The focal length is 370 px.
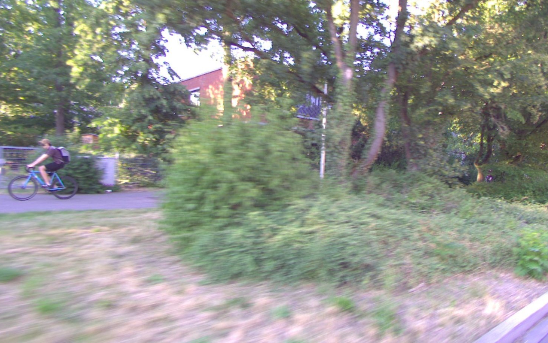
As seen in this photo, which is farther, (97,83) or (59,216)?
(97,83)

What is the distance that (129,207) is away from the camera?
9794mm

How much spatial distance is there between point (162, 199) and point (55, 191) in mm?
7746

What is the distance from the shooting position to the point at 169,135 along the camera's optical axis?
227 inches

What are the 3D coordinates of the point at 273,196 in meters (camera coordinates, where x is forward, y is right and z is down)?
(5.52, 0.00, 0.35)

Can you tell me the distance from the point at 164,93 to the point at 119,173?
13.1ft

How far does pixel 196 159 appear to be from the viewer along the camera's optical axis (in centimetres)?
561

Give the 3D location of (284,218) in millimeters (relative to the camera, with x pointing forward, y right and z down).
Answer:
(5012, 143, 611)

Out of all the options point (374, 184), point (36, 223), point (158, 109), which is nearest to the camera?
point (36, 223)

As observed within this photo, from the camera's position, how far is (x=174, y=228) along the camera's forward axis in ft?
17.5

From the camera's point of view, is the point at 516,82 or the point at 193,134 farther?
the point at 516,82

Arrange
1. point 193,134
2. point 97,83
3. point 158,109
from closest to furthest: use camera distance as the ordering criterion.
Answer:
point 193,134
point 158,109
point 97,83

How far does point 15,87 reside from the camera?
24.0 m

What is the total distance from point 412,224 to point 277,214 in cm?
213

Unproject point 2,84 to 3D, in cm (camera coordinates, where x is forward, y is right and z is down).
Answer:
(2209, -1549, -475)

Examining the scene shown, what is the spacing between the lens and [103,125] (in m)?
17.9

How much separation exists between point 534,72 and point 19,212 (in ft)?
37.6

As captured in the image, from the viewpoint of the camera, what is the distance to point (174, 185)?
5562mm

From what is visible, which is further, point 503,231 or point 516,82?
point 516,82

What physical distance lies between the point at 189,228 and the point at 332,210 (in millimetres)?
2041

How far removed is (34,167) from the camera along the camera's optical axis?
10755 millimetres

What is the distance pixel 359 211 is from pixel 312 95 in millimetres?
4344

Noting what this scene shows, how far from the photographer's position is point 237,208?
5280 millimetres
